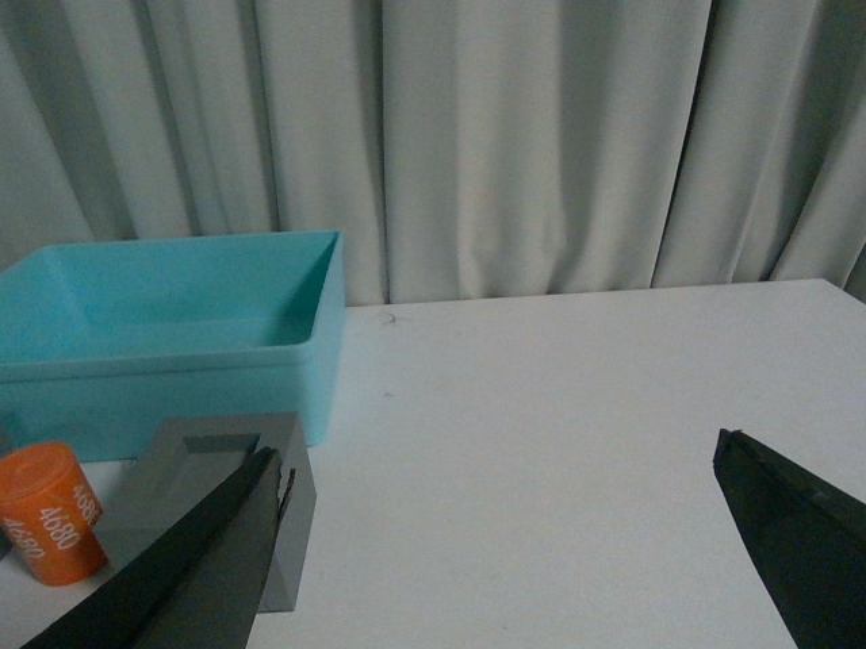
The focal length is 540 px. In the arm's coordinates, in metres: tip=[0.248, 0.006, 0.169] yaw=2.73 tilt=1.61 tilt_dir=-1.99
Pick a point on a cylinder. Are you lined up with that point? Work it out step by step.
Cylinder: pixel (53, 511)
Going straight down, the gripper lands: below the image
Gap right in the image ≈ -0.233 m
Gap up in the image ≈ 0.146 m
Image right, in the arm's axes = (cos(yaw), sin(yaw)) = (cos(2.73), sin(2.73)) = (-0.916, 0.400)
Image up, in the arm's axes = (-sin(yaw), cos(yaw)) = (-0.400, -0.916)
Move = gap right × image right + gap up × image up = -0.233 × (-0.916, 0.400) + 0.146 × (-0.400, -0.916) = (0.155, -0.227) m
New position = tip + move = (0.248, 0.006) + (0.155, -0.227) = (0.403, -0.221) m
Length of the move = √(0.155² + (-0.227)²) = 0.275 m
Lined up (within 0.02 m)? 0.275 ≥ 0.02, so no
